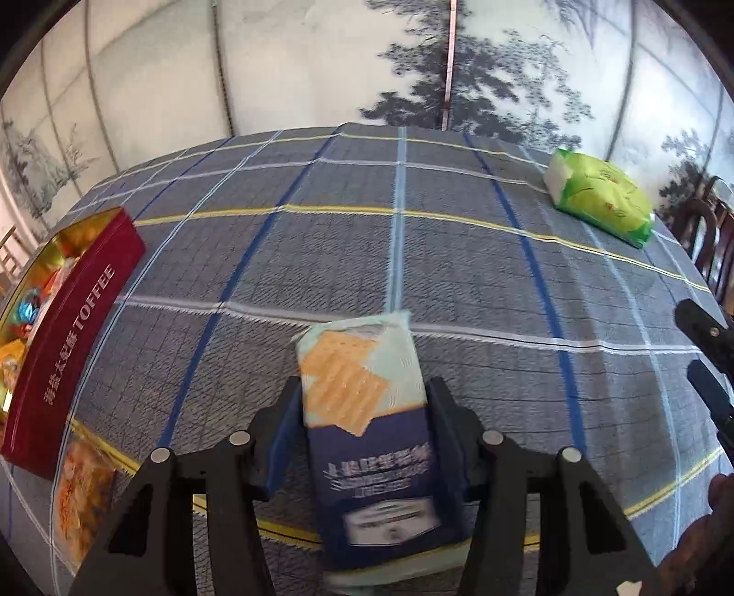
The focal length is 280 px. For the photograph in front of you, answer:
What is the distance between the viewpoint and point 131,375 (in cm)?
12.8

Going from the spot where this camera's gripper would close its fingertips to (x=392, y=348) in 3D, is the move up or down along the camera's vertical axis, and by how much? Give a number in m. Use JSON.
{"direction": "up", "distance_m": 0.019}

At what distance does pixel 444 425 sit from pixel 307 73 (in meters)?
0.65

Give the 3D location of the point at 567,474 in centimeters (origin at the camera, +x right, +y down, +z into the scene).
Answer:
(5.5, 4.4, 5.3)

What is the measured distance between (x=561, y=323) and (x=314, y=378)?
6.05 inches

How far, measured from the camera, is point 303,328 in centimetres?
15.0

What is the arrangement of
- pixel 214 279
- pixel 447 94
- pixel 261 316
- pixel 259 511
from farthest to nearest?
1. pixel 447 94
2. pixel 214 279
3. pixel 261 316
4. pixel 259 511

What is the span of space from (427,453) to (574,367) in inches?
4.26

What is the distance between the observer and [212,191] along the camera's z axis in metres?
0.27

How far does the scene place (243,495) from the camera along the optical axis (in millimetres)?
54

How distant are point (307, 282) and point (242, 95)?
1.999 feet

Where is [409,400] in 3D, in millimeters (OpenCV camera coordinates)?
(17, 35, 105)

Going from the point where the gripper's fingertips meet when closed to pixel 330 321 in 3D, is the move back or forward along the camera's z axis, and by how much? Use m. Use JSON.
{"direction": "forward", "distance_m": 0.023}

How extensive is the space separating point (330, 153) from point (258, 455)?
13.34 inches

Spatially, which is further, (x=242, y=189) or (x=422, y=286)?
(x=242, y=189)

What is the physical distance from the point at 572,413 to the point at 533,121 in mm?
652

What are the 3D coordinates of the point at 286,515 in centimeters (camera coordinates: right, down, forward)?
(-3.3, 8.5, 9.2)

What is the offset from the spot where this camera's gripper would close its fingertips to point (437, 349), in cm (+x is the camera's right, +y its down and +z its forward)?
(3.7, -1.5, 1.2)

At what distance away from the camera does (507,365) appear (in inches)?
5.31

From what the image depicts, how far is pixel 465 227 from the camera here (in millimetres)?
209

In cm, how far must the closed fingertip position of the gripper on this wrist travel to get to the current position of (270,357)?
5.1

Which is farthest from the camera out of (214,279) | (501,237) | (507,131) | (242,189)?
(507,131)

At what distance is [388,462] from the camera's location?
3.61 inches

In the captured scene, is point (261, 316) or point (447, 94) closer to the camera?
point (261, 316)

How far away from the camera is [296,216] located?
219 millimetres

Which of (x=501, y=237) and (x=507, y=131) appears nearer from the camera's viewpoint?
(x=501, y=237)

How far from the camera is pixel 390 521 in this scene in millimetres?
78
